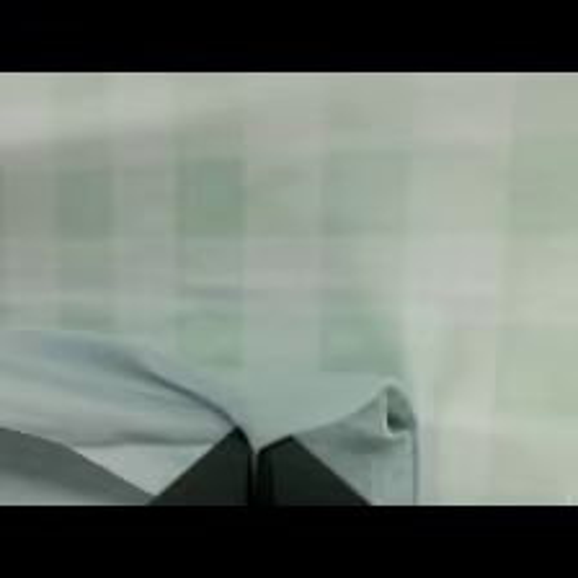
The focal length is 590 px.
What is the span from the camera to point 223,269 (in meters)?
0.310

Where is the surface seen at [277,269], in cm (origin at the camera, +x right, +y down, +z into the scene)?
(1.3, -2.6, 29.8)

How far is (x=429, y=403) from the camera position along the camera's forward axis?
27.8cm

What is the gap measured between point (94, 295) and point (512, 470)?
23.7 centimetres

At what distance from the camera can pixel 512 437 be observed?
265mm

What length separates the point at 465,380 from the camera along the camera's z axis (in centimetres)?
27.0

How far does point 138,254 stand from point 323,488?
21.9 centimetres

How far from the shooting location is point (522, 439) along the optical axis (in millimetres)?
263

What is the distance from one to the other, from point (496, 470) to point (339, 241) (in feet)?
0.422

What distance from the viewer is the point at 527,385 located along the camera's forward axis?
0.259 metres

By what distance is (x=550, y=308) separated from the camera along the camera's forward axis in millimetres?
250

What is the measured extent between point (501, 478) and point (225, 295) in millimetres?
159

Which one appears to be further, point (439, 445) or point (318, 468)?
point (439, 445)

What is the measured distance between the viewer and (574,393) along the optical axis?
0.252 metres

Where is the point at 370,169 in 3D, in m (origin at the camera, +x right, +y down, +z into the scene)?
(0.055, -0.070, 0.272)

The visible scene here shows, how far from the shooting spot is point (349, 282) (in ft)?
0.932

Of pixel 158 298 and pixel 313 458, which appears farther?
pixel 158 298

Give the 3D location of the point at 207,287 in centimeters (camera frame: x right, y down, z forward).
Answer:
(-2.3, -1.8, 31.5)

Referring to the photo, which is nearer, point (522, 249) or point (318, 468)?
point (318, 468)

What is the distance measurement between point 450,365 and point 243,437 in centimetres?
13.4

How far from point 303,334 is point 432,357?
0.207 feet
